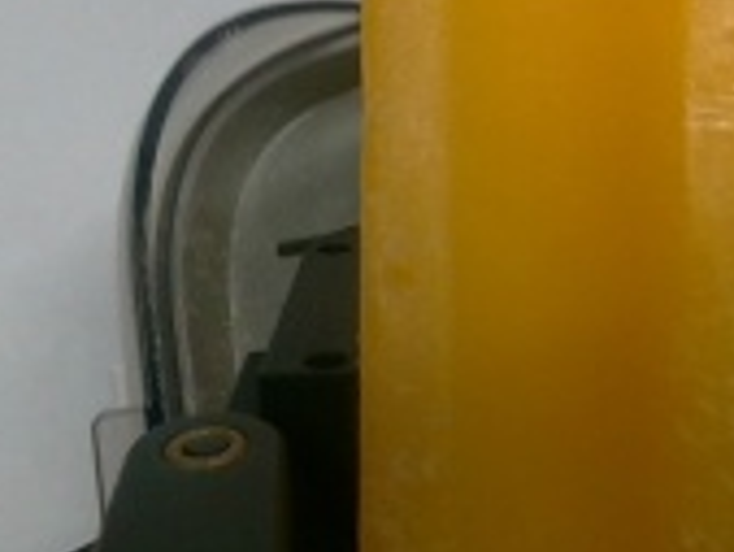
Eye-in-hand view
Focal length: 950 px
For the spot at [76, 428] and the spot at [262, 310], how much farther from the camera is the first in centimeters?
~2.4 centimetres
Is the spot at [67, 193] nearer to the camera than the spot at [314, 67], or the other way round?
the spot at [314, 67]
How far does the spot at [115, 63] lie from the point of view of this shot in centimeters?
~18.0 centimetres
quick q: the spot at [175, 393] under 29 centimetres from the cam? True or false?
true
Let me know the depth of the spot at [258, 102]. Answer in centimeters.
~14.3 centimetres
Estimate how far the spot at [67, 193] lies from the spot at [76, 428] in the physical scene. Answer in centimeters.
~4.2 centimetres
